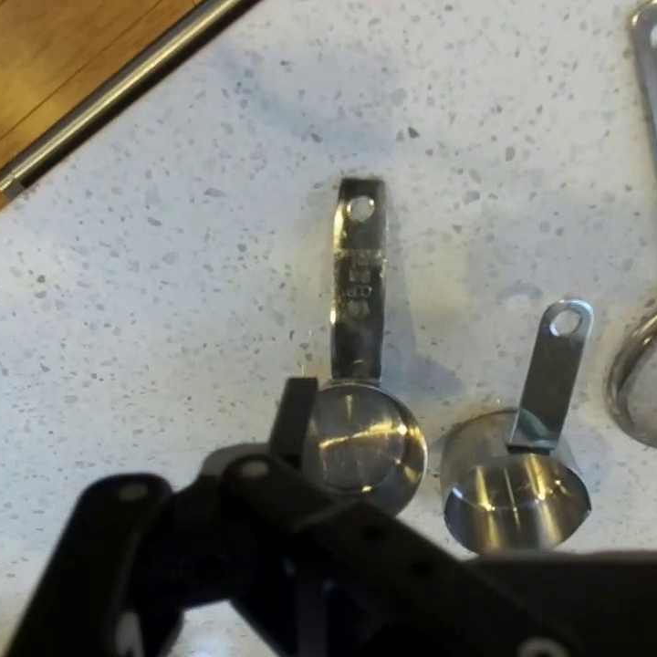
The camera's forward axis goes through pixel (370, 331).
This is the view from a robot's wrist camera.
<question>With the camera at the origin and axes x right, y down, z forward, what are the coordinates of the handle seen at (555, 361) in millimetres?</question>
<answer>(70, 12, 255)</answer>
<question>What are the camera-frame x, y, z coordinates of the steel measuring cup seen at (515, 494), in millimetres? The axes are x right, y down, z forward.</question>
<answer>(56, 64, 264)</answer>
